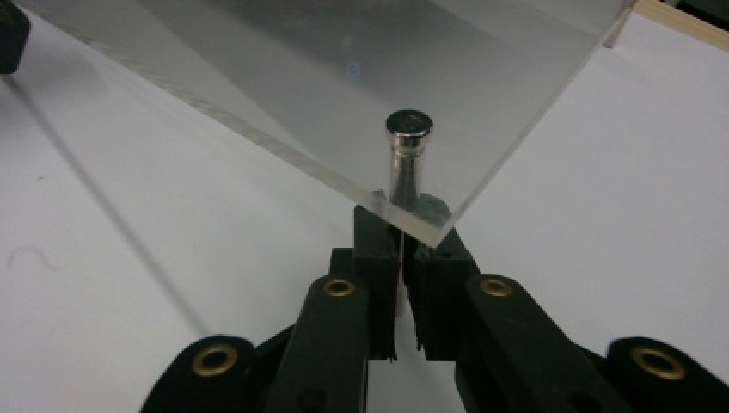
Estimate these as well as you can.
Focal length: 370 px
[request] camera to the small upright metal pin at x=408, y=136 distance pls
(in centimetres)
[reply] 6.8 cm
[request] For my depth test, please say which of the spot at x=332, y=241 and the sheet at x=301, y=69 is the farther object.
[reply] The sheet at x=301, y=69
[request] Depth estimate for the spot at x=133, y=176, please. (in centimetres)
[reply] 13.6 cm
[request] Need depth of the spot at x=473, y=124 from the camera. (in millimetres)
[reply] 165 mm
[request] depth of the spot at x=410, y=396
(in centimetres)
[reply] 10.3 cm
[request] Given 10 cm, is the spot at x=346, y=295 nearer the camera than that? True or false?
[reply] True
